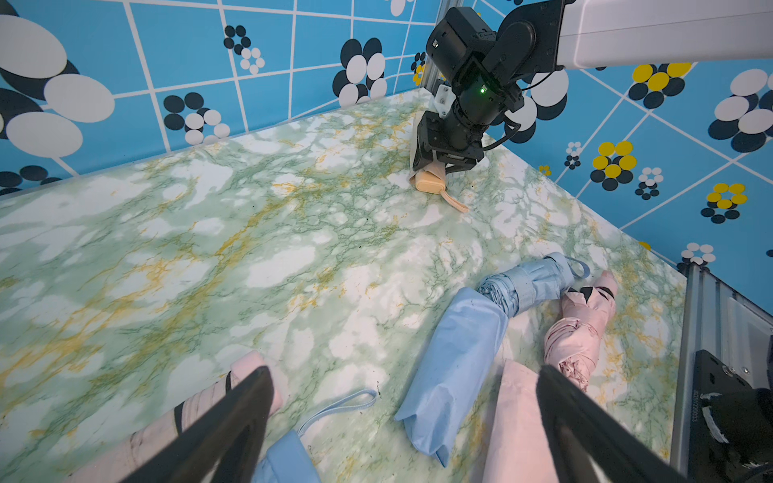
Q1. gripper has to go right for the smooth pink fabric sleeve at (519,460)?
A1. yes

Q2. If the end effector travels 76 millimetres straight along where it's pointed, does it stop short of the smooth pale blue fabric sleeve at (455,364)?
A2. yes

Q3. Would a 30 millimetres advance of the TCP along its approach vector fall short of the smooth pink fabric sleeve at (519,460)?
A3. yes

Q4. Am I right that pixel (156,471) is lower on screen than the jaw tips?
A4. yes

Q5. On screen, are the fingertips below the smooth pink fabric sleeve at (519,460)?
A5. no

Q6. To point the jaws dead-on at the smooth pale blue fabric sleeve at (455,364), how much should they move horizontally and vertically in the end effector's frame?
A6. right: 56 millimetres; down: 150 millimetres

